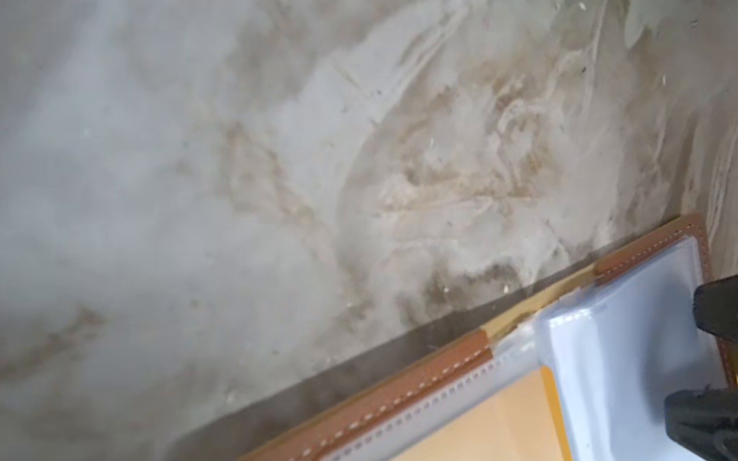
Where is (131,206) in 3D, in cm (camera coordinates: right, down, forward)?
(-3.3, -0.2, 8.4)

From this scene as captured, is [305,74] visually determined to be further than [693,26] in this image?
No

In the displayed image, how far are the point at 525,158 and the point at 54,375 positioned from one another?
0.099m

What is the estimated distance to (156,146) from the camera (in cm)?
8.6

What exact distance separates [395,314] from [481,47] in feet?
0.197

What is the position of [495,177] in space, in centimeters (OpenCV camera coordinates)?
(3.0, -1.1, 11.7)

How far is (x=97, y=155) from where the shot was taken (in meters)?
0.083

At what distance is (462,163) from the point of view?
11.3cm

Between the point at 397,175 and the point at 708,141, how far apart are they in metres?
0.127

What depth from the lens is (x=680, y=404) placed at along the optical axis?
114mm

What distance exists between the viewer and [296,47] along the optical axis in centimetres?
9.8

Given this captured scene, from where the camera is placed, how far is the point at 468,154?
114mm

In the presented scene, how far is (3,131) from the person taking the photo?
79 mm

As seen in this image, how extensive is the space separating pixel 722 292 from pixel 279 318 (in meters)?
0.124

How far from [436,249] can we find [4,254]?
68 mm

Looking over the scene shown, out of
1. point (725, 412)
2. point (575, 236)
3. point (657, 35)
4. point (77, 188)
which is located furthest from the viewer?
point (657, 35)

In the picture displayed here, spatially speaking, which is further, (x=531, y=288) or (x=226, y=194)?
(x=531, y=288)

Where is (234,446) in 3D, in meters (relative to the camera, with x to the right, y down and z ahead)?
(-0.022, 0.034, 0.085)

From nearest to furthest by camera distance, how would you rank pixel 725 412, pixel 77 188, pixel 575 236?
pixel 77 188 → pixel 725 412 → pixel 575 236

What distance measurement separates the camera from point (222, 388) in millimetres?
86

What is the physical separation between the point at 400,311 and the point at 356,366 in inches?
0.54

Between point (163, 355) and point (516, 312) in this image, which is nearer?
point (163, 355)

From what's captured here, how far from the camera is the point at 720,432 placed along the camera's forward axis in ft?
0.351
